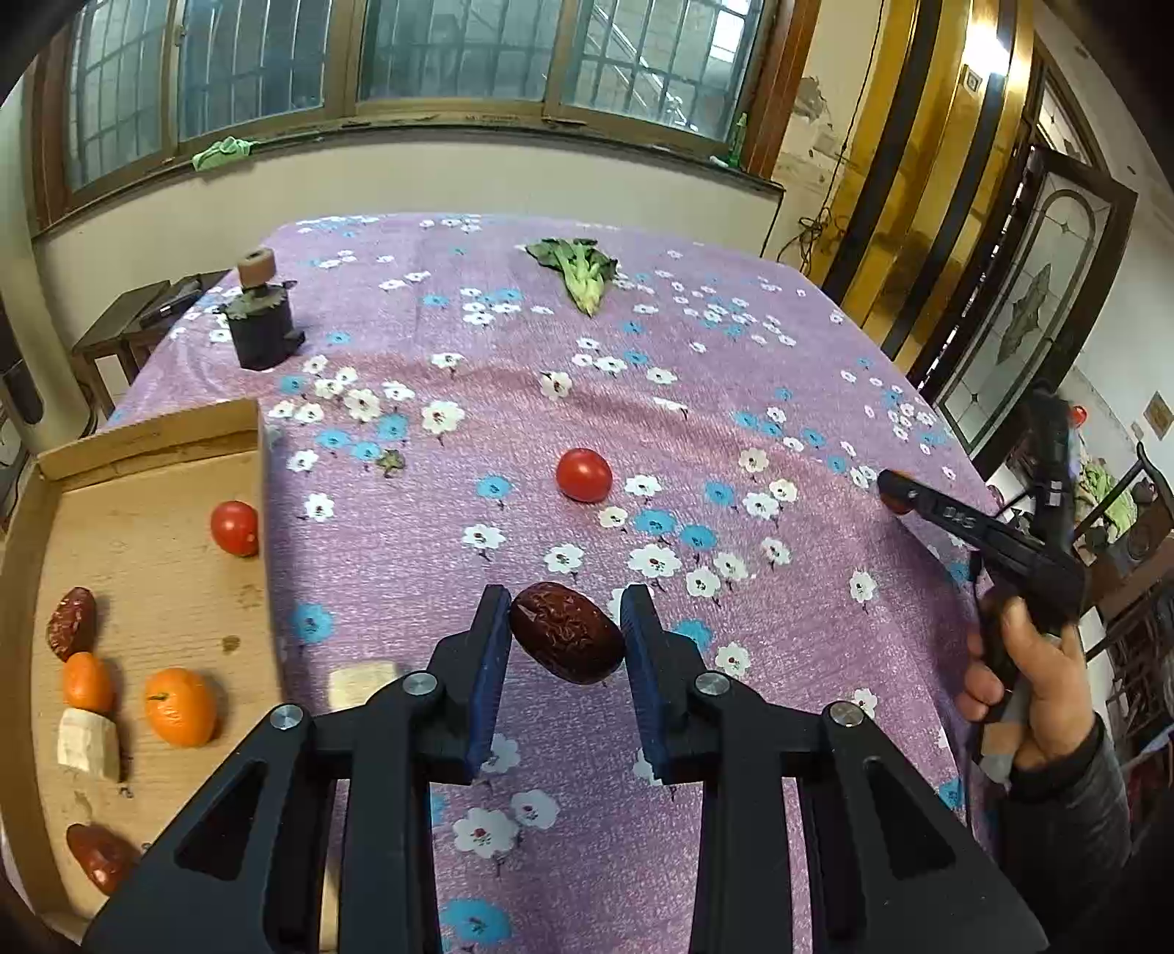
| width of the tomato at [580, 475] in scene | 3.2 cm. |
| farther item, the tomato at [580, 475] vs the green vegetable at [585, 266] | The green vegetable. |
